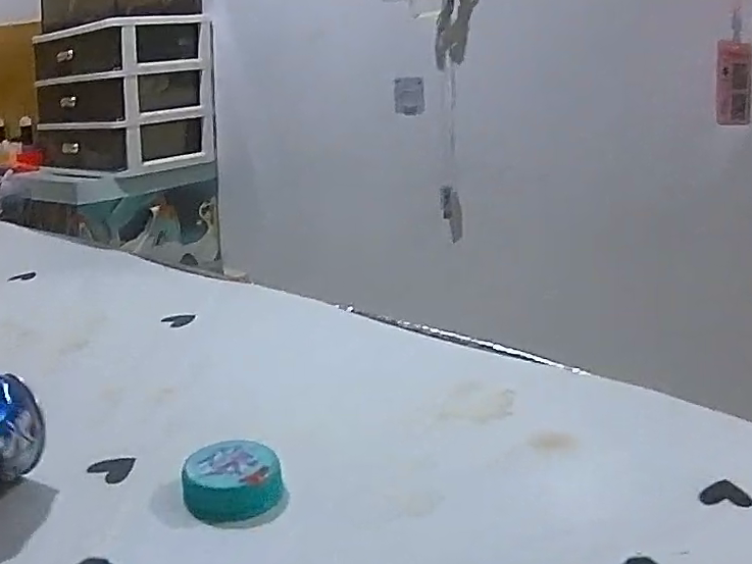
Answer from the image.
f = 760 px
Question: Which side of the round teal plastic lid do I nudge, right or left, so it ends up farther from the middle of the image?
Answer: Right.

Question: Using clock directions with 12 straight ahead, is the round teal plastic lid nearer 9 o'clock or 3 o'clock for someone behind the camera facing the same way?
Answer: 9 o'clock.

